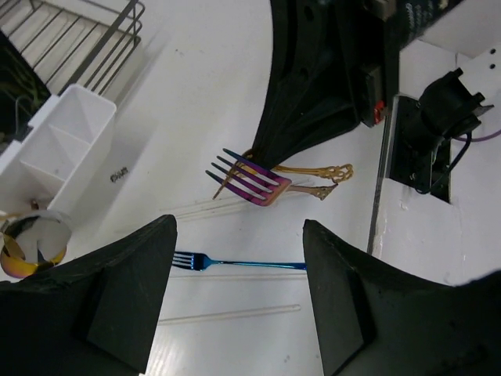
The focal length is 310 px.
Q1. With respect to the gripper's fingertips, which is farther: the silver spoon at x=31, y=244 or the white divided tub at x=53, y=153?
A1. the white divided tub

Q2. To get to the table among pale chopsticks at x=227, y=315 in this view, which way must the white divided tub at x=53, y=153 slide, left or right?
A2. right

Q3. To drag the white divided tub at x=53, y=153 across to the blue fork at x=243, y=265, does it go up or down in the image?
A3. down

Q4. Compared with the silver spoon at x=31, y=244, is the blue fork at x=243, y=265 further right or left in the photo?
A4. right

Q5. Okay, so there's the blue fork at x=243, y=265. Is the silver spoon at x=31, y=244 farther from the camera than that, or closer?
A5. closer

